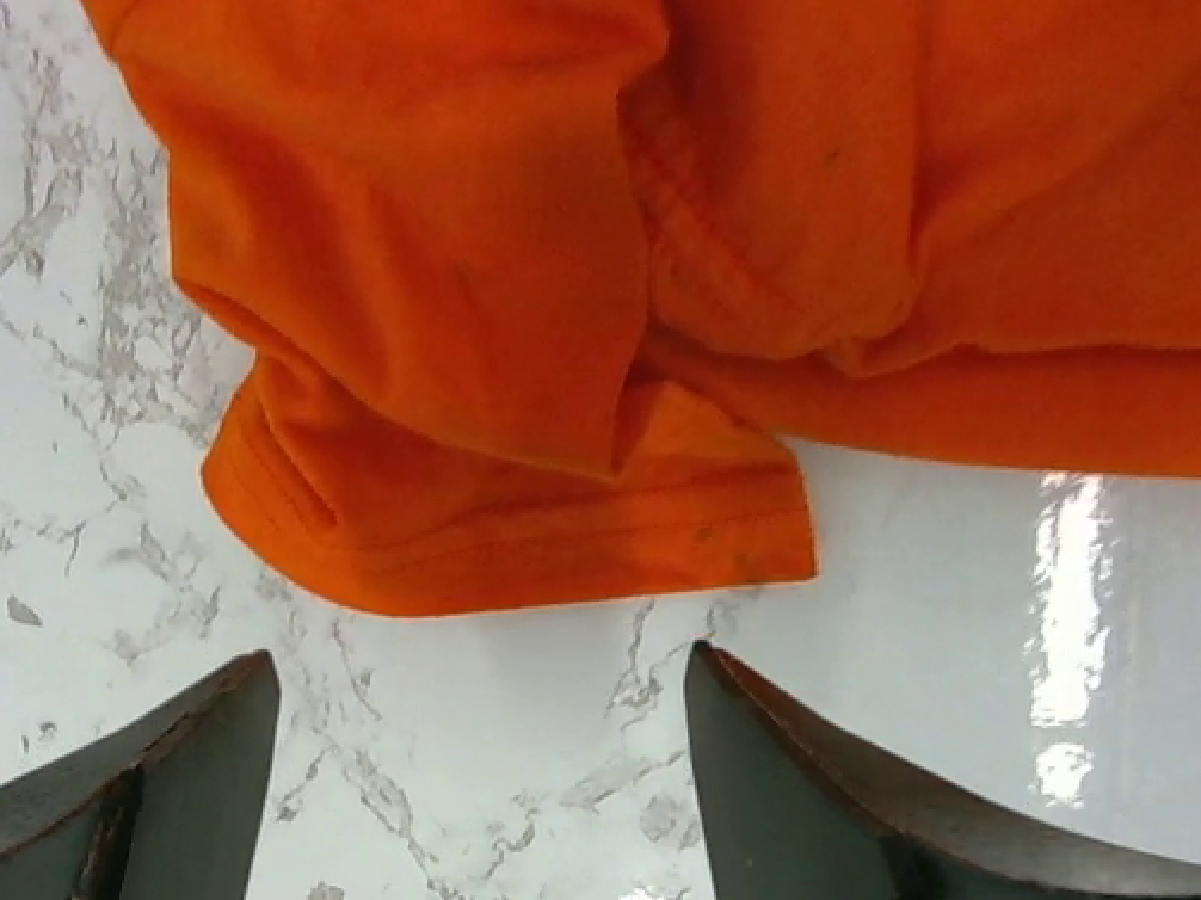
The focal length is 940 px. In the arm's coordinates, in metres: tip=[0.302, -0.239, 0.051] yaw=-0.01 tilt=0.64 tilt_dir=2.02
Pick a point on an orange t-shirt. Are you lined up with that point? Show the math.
Orange t-shirt: at (497, 268)
Going straight down, the gripper lands at: (531, 606)
Gap right in the image ≈ 0.000 m
Gap up in the image ≈ 0.062 m
Image right, in the arm's axes = (cos(yaw), sin(yaw)) = (cos(-0.01), sin(-0.01)) = (1.000, -0.010)
Image up, in the arm's axes = (-sin(yaw), cos(yaw)) = (0.010, 1.000)
Move = gap right × image right + gap up × image up = 0.000 × (1.000, -0.010) + 0.062 × (0.010, 1.000) = (0.001, 0.062) m
Goal = tip + move = (0.302, -0.239) + (0.001, 0.062) = (0.303, -0.177) m
Length of the move = √(0.001² + 0.062²) = 0.062 m
Lined up (within 0.02 m)? 0.062 ≥ 0.02, so no
